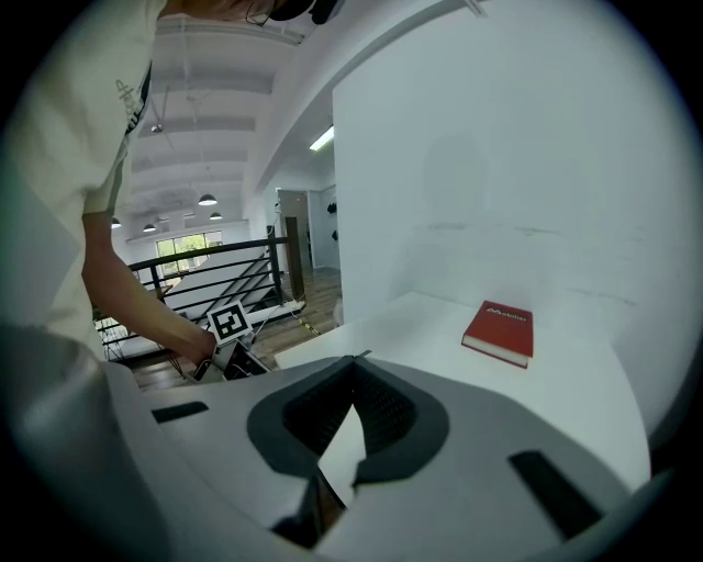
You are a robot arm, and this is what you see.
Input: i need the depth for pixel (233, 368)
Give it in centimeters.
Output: 22.9
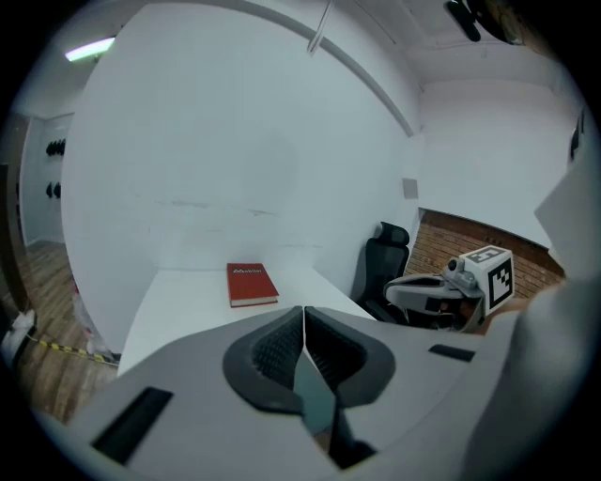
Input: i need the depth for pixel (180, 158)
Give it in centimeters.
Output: 38.4
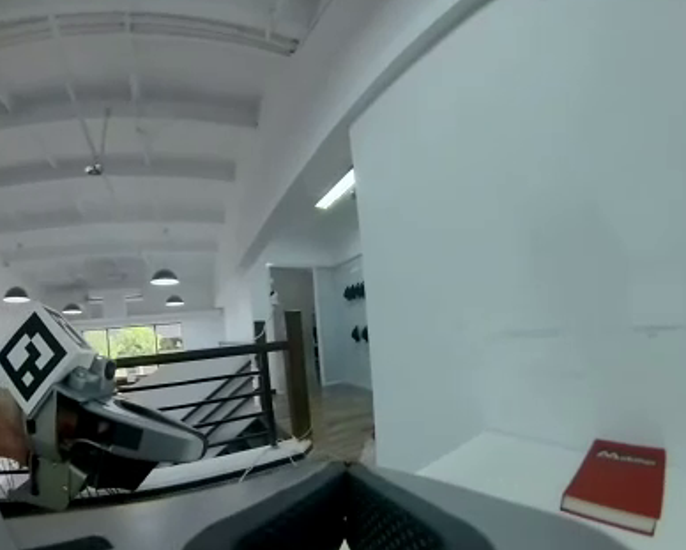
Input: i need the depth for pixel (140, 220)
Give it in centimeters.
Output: 411.2
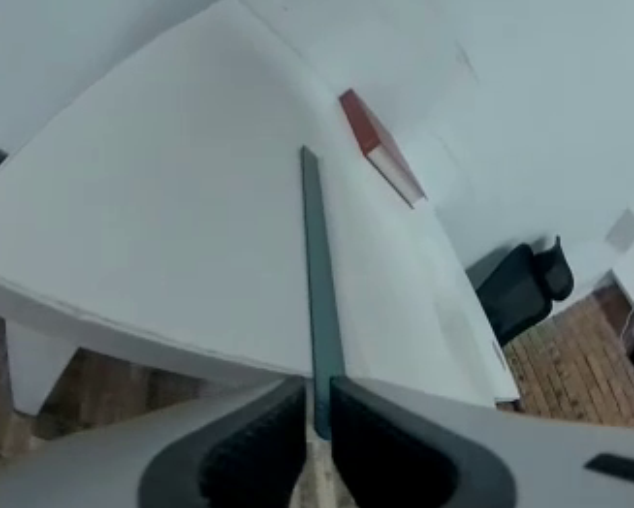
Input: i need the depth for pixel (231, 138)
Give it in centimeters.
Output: 15.5
